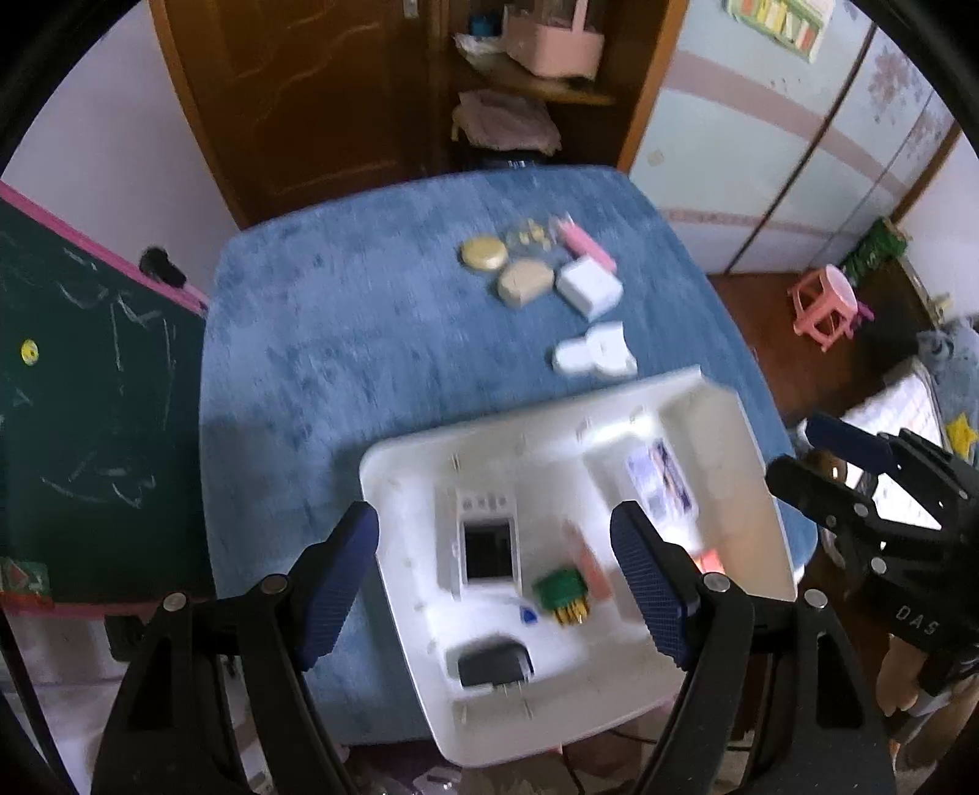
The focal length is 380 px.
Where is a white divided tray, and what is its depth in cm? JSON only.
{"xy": [416, 465], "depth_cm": 29.7}
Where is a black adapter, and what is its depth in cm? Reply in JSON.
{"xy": [493, 667], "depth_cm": 25.2}
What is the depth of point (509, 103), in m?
0.912
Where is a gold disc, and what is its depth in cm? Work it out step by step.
Position in the image: (484, 252)
Edges: (459, 254), (508, 254)
Span in the image = 508 - 459 = 49 px
Physical span ≈ 5.6 cm
Distance from the camera = focal length × physical span / span in the image = 380 × 5.6 / 49 = 43.4 cm
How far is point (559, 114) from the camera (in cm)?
87.5
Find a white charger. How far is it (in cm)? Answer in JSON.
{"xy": [589, 288], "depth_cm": 38.4}
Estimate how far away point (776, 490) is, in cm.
12.1
